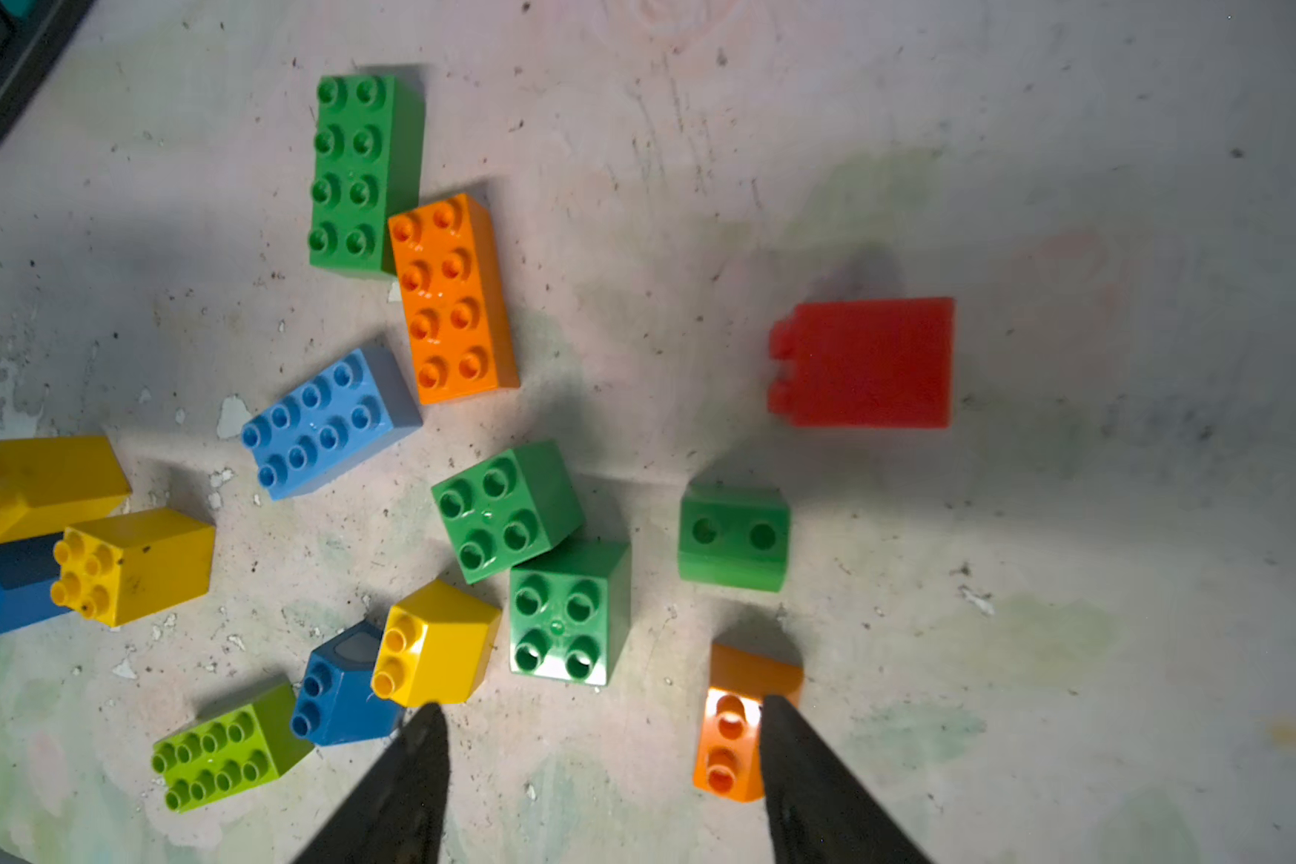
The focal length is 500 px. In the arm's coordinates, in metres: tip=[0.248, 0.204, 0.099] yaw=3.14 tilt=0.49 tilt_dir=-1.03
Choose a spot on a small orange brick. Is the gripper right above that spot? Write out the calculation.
Small orange brick: at (726, 737)
Where the gripper would land: (661, 571)
Gap right in the image ~ 0.024 m
Gap up in the image ~ -0.036 m
Image right, in the arm's axes = (cos(yaw), sin(yaw)) = (cos(3.14), sin(3.14)) = (-1.000, 0.002)
Image up, in the arm's axes = (-sin(yaw), cos(yaw)) = (-0.002, -1.000)
Move = gap right * image right + gap up * image up = 0.024 * (-1.000, 0.002) + (-0.036) * (-0.002, -1.000) = (-0.024, 0.036) m
Target = tip + move = (0.248, 0.204) + (-0.024, 0.036) = (0.224, 0.240) m
Length of the move = sqrt((-0.024)**2 + 0.036**2) = 0.043 m
Lined up (within 0.02 m)? 0.043 >= 0.02, so no
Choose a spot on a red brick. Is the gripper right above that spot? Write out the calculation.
Red brick: at (862, 364)
Where the gripper would land: (661, 571)
Gap right in the image ~ 0.058 m
Gap up in the image ~ 0.067 m
Image right, in the arm's axes = (cos(yaw), sin(yaw)) = (cos(3.14), sin(3.14)) = (-1.000, 0.002)
Image up, in the arm's axes = (-sin(yaw), cos(yaw)) = (-0.002, -1.000)
Move = gap right * image right + gap up * image up = 0.058 * (-1.000, 0.002) + 0.067 * (-0.002, -1.000) = (-0.058, -0.067) m
Target = tip + move = (0.248, 0.204) + (-0.058, -0.067) = (0.190, 0.137) m
Length of the move = sqrt((-0.058)**2 + (-0.067)**2) = 0.089 m
Lined up (within 0.02 m)? 0.089 >= 0.02, so no
